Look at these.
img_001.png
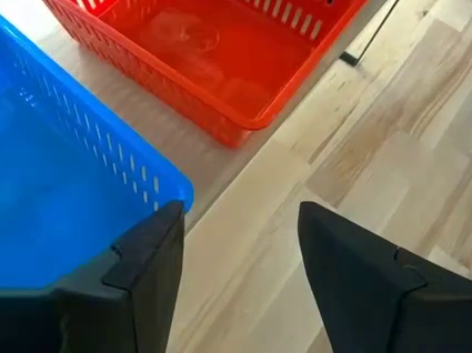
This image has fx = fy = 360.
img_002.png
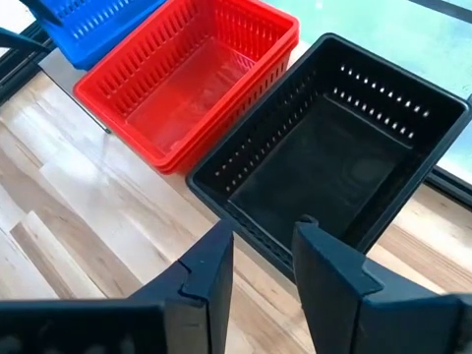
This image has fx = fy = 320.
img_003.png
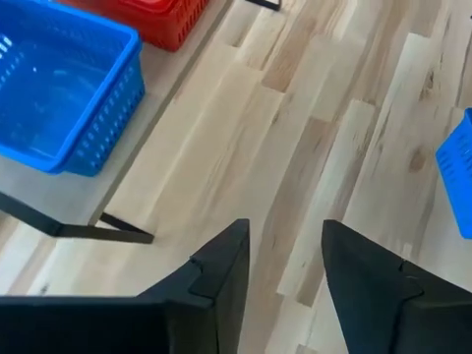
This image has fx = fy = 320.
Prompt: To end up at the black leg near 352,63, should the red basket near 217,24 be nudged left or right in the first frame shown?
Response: right

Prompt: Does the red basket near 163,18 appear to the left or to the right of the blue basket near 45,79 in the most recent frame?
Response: right

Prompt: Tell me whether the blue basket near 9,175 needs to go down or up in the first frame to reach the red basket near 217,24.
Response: up

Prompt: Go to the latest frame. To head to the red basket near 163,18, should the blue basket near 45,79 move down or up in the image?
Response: up

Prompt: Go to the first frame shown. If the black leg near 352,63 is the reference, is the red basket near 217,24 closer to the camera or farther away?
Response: closer

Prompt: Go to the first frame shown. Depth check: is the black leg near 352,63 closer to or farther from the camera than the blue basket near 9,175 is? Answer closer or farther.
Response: farther

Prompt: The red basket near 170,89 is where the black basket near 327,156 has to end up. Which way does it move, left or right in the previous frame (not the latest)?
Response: left

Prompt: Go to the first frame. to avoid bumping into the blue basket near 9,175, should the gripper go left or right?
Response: right

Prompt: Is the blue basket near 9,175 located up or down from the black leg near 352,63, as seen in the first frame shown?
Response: down

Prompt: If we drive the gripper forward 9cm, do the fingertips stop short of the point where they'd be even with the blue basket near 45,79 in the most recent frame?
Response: yes

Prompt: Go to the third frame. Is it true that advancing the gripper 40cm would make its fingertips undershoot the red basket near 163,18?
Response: no

